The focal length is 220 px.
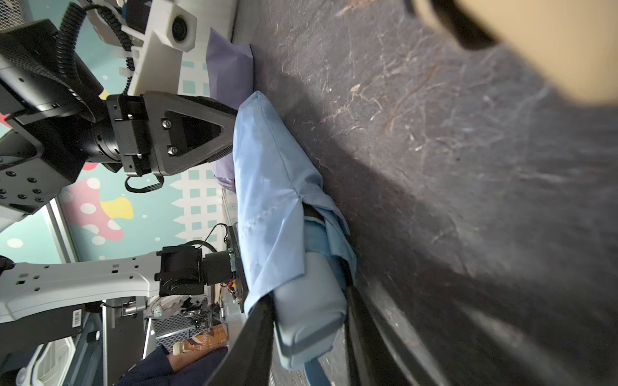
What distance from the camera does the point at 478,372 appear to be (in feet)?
0.27

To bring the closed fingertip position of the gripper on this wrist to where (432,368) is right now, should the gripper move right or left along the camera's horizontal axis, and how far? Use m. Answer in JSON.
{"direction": "right", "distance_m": 0.056}

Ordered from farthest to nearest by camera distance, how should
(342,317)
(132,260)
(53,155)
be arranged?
1. (132,260)
2. (53,155)
3. (342,317)

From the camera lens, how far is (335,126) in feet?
0.43

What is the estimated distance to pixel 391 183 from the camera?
0.342 feet

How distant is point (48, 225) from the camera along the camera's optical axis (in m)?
0.70

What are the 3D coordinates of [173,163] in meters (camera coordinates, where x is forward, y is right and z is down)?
(0.195, -0.118, -0.020)

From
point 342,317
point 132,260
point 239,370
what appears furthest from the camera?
point 132,260

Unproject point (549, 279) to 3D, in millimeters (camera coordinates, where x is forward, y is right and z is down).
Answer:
(65, 75, 26)

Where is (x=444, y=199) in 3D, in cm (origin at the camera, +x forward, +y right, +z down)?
(8.7, 5.6, 0.5)

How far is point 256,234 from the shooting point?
108 millimetres

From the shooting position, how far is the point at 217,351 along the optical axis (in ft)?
2.37

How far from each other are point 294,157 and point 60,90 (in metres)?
0.19

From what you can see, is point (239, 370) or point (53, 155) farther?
point (53, 155)

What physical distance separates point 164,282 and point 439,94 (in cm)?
47.6

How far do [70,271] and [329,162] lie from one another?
444mm

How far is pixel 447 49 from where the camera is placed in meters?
0.08

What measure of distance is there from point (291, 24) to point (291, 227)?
142mm

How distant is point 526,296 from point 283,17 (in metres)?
0.20

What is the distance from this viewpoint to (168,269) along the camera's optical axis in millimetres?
403

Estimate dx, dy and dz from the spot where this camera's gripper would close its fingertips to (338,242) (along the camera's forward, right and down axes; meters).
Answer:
(0.008, 0.016, -0.026)

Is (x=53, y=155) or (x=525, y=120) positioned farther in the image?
(x=53, y=155)

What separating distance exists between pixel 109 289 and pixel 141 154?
29.0cm

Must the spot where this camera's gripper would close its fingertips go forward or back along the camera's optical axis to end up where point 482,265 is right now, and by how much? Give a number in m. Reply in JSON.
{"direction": "back", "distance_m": 0.017}

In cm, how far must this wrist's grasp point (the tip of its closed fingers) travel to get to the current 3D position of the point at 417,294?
5.2

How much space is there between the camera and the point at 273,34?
0.587 ft

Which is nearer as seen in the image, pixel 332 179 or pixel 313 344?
pixel 313 344
